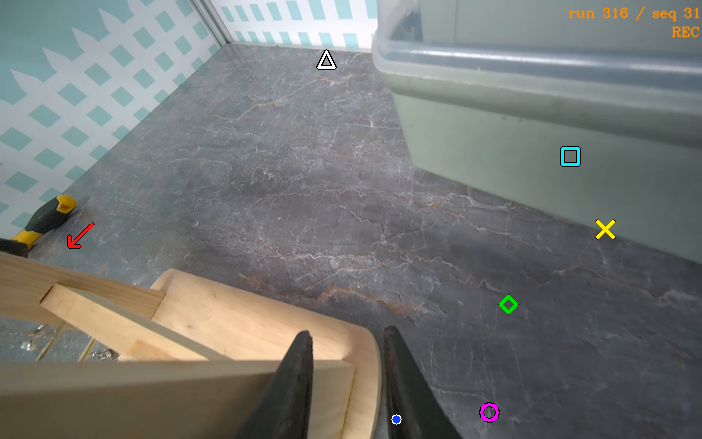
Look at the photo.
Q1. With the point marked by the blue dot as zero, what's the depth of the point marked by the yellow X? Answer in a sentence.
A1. The point marked by the yellow X sits 8.7 centimeters further back.

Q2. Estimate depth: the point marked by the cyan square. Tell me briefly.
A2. 12.9 centimeters or so.

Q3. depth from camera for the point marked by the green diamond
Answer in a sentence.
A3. I'd estimate 16.5 centimeters.

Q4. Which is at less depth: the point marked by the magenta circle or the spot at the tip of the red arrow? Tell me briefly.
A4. Going with the point marked by the magenta circle.

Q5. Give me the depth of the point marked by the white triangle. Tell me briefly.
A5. 40.3 centimeters from the camera.

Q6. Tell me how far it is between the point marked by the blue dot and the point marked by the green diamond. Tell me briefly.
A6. Close to 13.2 centimeters.

